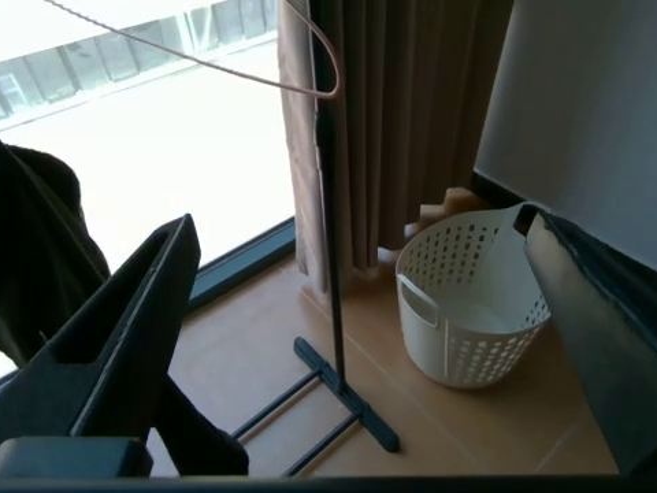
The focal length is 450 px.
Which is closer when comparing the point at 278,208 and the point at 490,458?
the point at 490,458

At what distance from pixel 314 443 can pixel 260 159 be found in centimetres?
89.2

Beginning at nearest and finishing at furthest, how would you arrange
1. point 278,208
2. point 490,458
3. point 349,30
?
point 349,30
point 490,458
point 278,208

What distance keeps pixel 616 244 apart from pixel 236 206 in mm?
1286

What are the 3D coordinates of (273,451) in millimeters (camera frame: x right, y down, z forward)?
(-144, 529, 1147)

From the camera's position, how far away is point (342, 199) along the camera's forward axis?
1222mm

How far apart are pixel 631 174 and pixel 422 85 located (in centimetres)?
71.5

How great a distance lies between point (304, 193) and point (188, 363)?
61.8cm

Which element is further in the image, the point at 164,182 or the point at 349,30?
the point at 164,182

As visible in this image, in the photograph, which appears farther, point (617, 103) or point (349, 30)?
point (617, 103)

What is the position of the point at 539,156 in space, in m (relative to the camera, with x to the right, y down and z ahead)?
(0.738, -0.314, 1.542)

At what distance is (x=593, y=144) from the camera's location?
136.5 centimetres

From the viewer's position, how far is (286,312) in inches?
57.20

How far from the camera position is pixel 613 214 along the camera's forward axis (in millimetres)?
1403

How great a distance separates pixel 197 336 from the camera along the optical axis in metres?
1.40

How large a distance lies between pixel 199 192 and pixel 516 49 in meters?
1.14

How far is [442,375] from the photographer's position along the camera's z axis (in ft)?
3.90

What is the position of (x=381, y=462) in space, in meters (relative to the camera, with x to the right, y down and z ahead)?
(0.132, 0.543, 1.114)

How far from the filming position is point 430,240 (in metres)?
1.23

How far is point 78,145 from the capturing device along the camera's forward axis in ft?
3.64

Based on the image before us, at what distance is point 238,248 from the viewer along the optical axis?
1.59m

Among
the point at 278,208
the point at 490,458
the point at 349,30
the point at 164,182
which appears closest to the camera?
the point at 349,30

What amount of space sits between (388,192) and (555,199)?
0.67 meters
